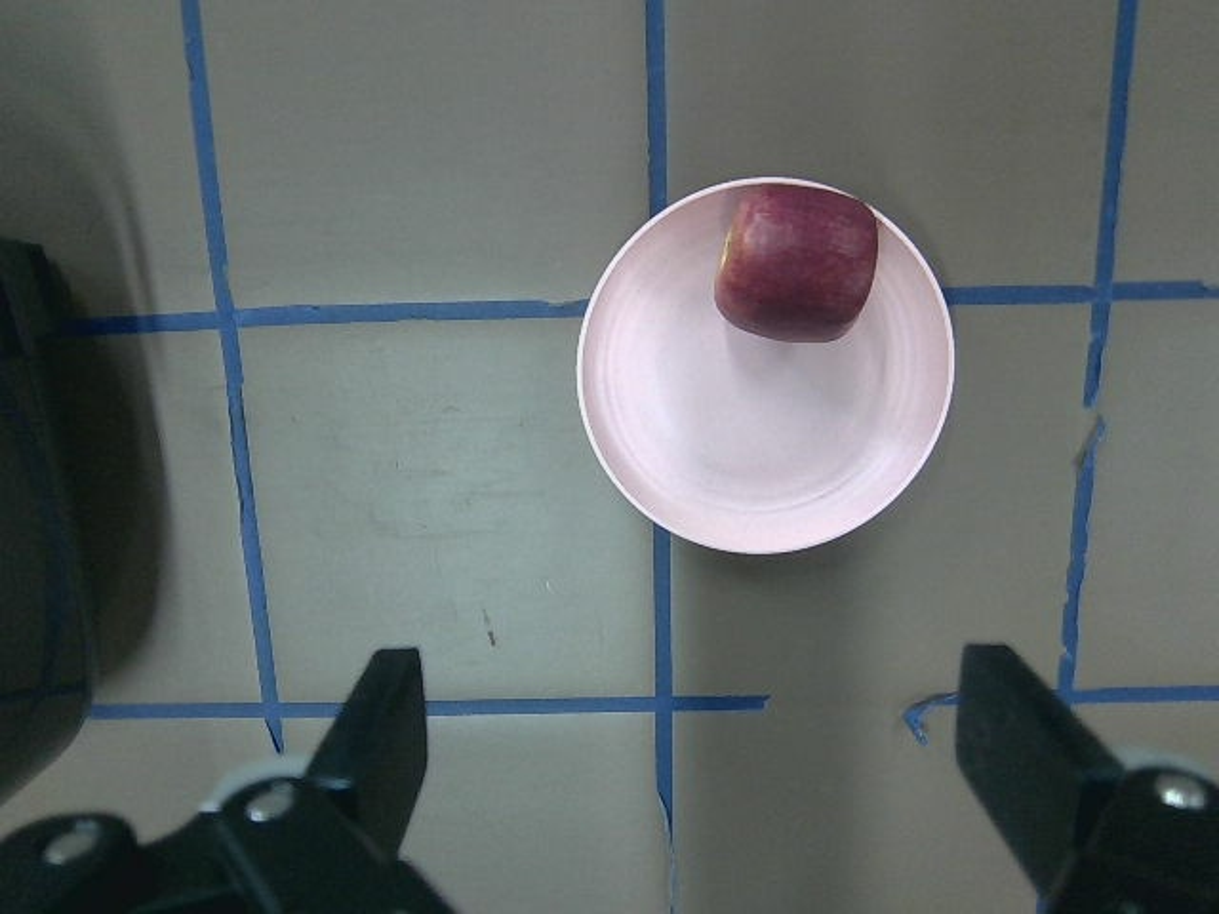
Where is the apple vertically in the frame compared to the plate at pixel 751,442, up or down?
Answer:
Up
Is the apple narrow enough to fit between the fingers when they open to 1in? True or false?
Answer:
False
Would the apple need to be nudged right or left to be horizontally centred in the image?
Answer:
Left
